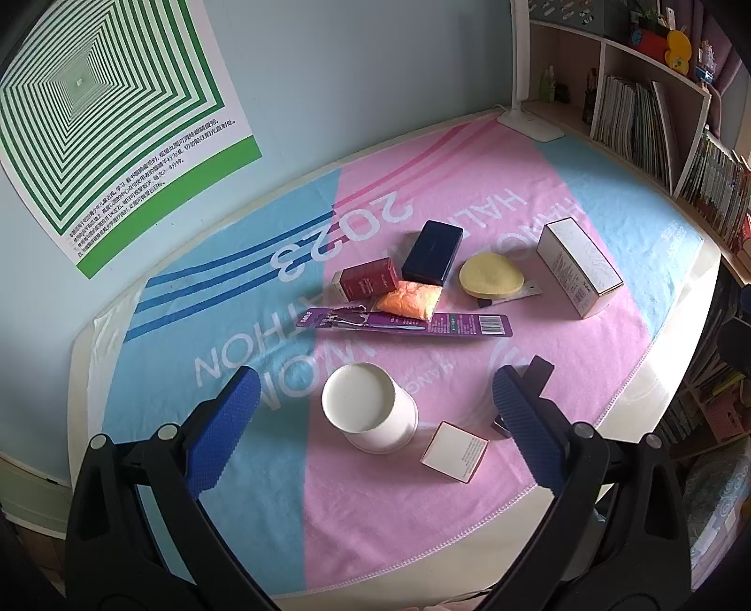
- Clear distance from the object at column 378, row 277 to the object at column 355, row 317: 1.0 centimetres
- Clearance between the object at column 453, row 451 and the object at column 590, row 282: 17.5 centimetres
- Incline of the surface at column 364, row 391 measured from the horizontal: 1 degree
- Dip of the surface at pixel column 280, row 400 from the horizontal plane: 0 degrees
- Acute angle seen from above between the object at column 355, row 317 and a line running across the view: 8 degrees
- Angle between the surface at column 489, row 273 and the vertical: 79 degrees
